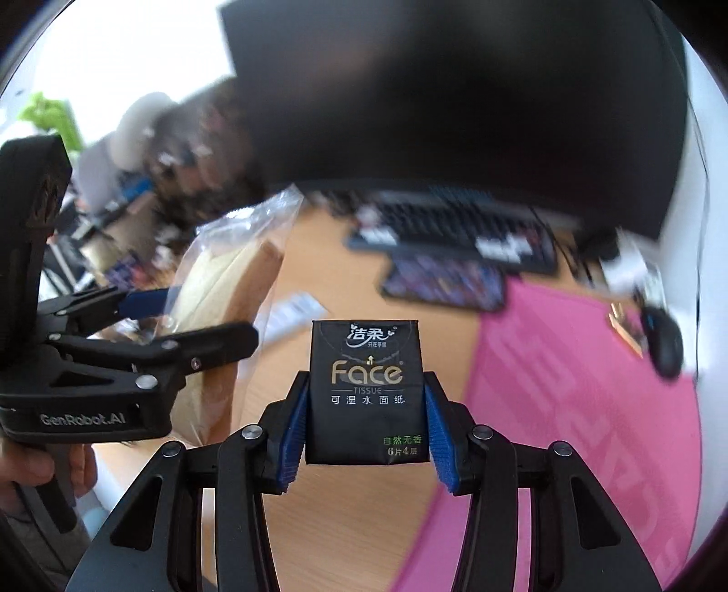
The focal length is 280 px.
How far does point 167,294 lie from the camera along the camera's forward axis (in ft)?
0.525

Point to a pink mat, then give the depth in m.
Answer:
(591,410), 0.186 m

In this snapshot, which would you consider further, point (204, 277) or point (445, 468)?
point (204, 277)

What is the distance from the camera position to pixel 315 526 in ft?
0.557

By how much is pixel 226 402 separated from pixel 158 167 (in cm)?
57.5

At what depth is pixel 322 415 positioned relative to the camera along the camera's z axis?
101mm

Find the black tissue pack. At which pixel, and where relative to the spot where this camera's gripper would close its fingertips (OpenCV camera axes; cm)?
(366,392), offset (0.0, -0.3, -2.3)

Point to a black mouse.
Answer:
(664, 346)

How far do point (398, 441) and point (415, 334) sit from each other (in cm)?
4.5

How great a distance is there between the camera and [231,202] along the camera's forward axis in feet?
1.484

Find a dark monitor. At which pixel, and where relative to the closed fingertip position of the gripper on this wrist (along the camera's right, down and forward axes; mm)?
[455, 100], offset (90, -239, 81)

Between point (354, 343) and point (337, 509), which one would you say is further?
point (337, 509)

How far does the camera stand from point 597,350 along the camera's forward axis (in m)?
0.227

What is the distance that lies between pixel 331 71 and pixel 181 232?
489 millimetres

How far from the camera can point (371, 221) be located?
0.421m

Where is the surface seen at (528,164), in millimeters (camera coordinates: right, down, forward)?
(172, -148, 228)

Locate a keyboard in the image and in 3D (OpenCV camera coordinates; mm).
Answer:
(455, 237), at (127, -96, 365)

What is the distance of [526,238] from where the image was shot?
0.338 meters

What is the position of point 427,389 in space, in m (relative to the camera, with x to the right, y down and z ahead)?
(0.025, 0.032, 0.104)

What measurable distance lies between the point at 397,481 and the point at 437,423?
146mm

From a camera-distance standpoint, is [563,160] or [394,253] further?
[394,253]

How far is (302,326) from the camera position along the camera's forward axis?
1.059ft
